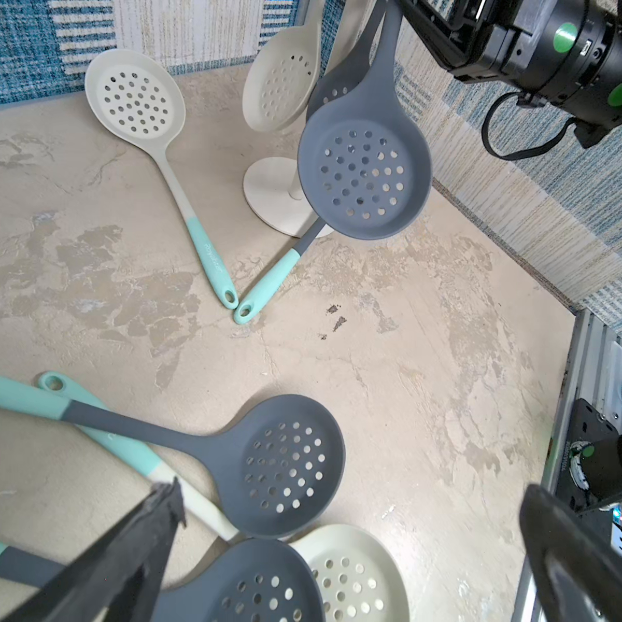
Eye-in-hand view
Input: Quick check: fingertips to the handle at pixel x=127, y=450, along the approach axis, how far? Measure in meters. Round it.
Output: 0.12
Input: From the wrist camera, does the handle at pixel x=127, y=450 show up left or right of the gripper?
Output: left
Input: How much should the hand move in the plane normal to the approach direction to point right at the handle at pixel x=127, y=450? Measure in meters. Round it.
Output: left 0.17, down 0.12
